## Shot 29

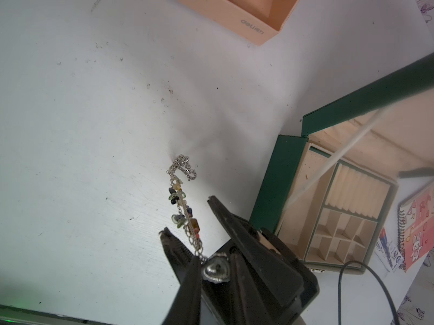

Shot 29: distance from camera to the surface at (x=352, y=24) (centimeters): 30
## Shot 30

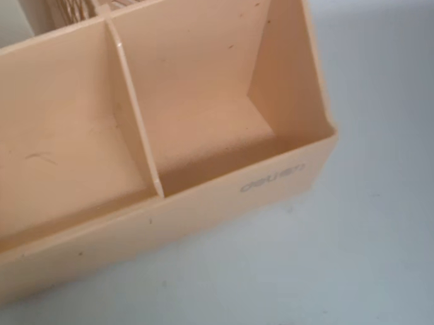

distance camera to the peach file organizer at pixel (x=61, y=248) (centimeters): 17
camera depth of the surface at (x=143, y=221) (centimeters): 19
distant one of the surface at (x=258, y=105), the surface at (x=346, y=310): surface at (x=258, y=105)
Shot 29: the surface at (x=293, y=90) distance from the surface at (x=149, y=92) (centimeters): 22
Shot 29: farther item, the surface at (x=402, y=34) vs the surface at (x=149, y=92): surface at (x=402, y=34)
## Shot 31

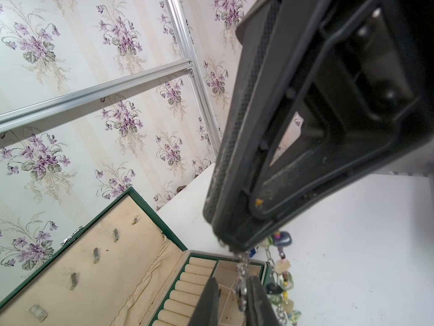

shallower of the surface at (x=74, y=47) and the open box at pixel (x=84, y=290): open box at pixel (x=84, y=290)
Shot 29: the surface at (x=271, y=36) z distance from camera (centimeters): 22
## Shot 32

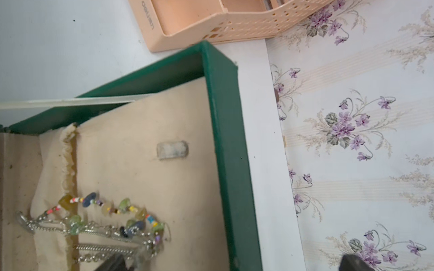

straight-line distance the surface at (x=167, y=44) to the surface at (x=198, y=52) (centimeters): 22
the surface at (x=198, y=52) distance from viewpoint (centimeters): 10
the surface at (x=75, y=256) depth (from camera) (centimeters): 15
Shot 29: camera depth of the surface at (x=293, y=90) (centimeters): 29
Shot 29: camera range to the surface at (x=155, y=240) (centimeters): 26
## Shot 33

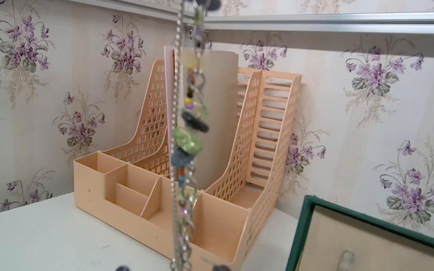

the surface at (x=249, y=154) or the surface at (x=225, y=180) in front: surface at (x=225, y=180)
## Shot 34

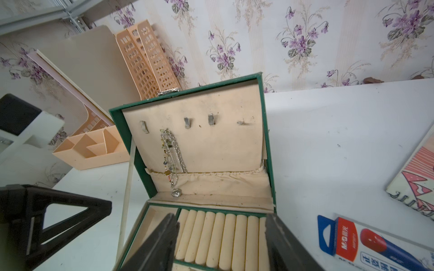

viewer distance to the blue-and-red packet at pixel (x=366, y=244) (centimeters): 19
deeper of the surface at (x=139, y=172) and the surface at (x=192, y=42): surface at (x=192, y=42)
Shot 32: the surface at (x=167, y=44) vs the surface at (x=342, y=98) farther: surface at (x=342, y=98)
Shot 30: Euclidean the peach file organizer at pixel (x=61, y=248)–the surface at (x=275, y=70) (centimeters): 14
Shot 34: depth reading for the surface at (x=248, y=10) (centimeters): 42
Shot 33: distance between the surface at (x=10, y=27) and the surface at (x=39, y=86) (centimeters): 11
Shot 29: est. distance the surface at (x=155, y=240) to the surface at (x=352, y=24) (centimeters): 45
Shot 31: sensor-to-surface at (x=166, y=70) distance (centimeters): 76
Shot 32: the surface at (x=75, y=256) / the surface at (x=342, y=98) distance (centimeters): 45
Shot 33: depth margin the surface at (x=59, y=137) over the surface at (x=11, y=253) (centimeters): 18
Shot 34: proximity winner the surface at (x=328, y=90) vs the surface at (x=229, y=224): surface at (x=229, y=224)
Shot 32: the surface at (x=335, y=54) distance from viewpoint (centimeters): 43
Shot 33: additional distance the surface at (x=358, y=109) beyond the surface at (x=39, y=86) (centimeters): 9
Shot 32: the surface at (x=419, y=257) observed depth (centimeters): 35
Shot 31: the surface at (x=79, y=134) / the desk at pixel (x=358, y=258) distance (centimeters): 71
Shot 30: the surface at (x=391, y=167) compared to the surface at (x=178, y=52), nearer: surface at (x=178, y=52)
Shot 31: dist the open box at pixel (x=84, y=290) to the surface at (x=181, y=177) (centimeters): 54
